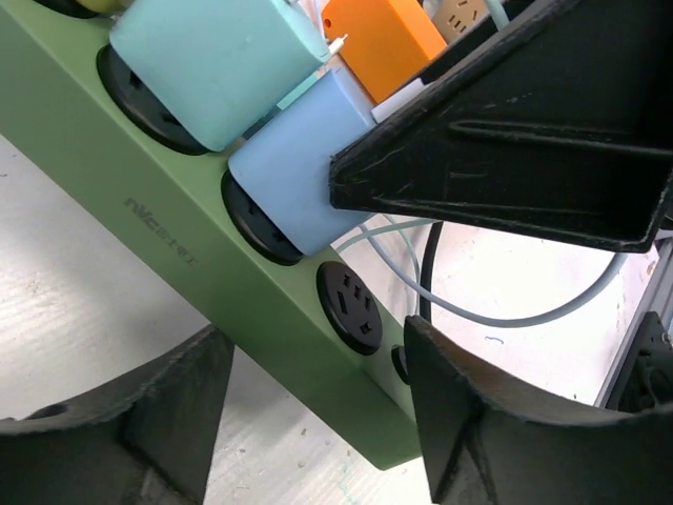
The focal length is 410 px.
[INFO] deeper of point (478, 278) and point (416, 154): Point (478, 278).
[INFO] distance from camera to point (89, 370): 158 mm.
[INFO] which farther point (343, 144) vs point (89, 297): Point (89, 297).
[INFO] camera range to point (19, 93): 96 mm.
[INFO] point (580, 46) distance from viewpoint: 91 mm.
